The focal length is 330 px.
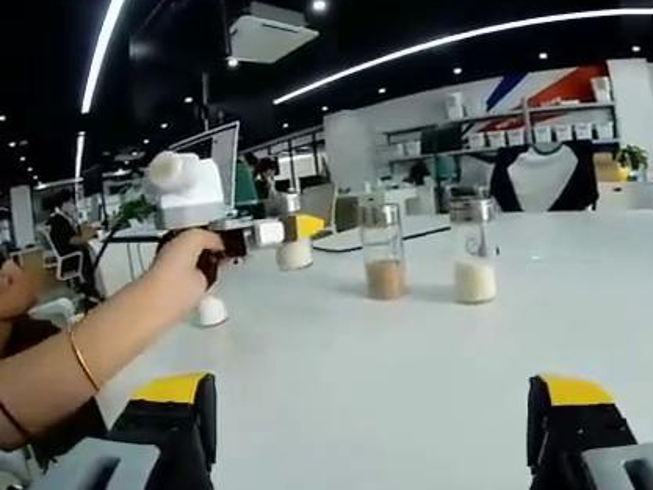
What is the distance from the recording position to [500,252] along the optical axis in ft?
1.81

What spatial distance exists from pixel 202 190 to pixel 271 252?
0.60 m

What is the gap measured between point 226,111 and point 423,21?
9.687 feet

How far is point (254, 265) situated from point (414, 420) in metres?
0.61

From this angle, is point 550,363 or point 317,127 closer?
point 550,363

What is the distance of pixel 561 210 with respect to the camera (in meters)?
0.93

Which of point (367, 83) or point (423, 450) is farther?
point (367, 83)

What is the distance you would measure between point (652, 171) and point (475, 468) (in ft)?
16.26

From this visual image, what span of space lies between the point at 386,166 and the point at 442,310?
5.68m

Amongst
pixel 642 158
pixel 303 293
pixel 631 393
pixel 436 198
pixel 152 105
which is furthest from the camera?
pixel 436 198

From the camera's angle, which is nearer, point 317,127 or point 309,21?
point 309,21

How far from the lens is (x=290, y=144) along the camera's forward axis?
584.1 centimetres

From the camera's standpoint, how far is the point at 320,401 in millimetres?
234

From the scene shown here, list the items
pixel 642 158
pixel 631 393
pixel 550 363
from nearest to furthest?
pixel 631 393, pixel 550 363, pixel 642 158

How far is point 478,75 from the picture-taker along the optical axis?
4399 millimetres

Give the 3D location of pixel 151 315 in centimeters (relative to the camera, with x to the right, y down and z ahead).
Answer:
(-15.0, 6.0, 24.8)

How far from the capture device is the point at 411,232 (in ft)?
2.90

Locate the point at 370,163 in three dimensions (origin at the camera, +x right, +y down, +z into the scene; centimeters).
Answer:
(76.7, -145.6, 575.4)

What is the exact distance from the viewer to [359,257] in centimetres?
69.6

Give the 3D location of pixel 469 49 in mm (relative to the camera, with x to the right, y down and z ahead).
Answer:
(2051, -2950, 3989)

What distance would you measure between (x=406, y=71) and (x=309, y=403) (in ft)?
18.84

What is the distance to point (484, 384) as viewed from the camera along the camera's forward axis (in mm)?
212

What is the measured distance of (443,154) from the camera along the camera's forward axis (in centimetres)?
370.3
